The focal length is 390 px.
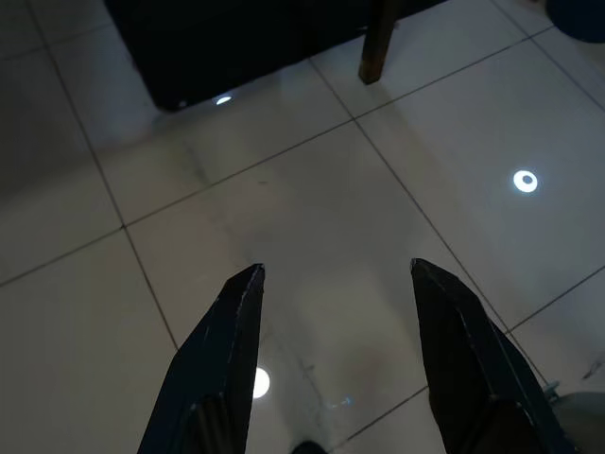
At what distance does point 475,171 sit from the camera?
844 mm

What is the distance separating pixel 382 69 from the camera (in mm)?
931

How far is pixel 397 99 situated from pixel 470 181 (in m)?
0.254

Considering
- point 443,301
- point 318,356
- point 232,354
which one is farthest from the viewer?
point 318,356

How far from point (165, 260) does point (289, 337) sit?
28.4 cm

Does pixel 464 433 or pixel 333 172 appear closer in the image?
pixel 464 433

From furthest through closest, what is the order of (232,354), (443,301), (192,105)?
(192,105), (443,301), (232,354)

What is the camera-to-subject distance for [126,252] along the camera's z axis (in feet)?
2.483

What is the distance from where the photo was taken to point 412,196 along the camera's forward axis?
81.9cm

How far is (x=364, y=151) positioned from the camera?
850 mm

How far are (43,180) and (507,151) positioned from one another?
101.8 cm

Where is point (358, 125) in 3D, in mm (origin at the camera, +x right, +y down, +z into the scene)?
(120, -228, 873)

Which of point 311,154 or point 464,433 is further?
point 311,154

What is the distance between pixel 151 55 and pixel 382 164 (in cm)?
61.6

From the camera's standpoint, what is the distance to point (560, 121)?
892 millimetres

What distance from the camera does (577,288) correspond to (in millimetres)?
767

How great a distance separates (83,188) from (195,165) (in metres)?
0.238

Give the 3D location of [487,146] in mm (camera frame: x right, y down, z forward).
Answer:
(411, -180, 866)

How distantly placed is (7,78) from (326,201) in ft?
2.621

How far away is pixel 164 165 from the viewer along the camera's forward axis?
2.721 ft

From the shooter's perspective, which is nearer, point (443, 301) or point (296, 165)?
point (443, 301)

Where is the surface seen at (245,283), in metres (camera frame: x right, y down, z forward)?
(-0.015, 0.014, 0.096)

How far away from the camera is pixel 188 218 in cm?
78.8
